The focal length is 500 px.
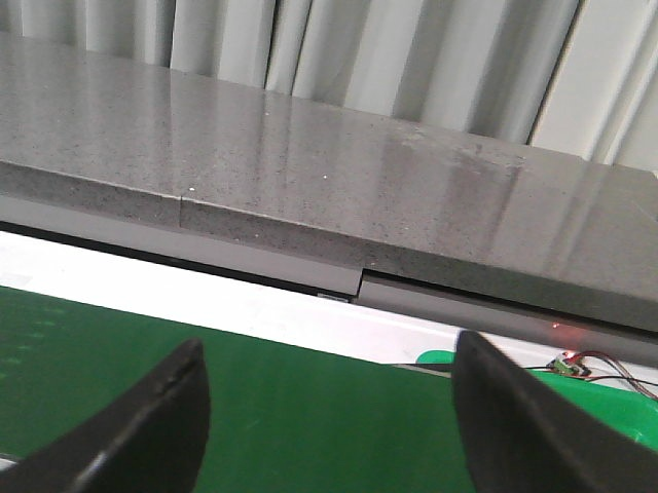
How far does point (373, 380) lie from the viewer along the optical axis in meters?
0.411

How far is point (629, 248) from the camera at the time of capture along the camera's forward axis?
2.300 feet

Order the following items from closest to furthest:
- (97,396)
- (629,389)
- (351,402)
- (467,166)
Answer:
(97,396) → (351,402) → (629,389) → (467,166)

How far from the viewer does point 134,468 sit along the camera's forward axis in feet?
0.243

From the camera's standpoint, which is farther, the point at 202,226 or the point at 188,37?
the point at 188,37

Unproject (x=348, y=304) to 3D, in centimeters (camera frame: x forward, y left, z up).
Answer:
(62.5, -2.8, -8.6)

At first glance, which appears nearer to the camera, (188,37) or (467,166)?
(467,166)

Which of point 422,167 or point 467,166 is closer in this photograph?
point 422,167

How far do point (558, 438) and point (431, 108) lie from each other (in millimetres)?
1127

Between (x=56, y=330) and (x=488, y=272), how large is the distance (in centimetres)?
43.7

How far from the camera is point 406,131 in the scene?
1.032 meters

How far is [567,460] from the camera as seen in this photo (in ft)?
0.218

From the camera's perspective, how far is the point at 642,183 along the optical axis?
1024 millimetres

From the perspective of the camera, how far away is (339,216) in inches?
24.27

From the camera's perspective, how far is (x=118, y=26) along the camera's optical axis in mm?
1116

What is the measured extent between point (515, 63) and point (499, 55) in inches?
1.97

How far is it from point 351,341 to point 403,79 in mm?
697

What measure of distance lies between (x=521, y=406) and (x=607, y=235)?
748 mm

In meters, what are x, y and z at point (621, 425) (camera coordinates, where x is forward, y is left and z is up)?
(0.515, -0.298, -0.193)

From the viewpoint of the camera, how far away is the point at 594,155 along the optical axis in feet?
3.693

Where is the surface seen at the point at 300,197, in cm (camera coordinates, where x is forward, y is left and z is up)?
(64.3, 3.2, 4.7)

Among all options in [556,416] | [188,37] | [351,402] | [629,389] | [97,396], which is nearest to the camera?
[556,416]

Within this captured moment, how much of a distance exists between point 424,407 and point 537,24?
92.8cm
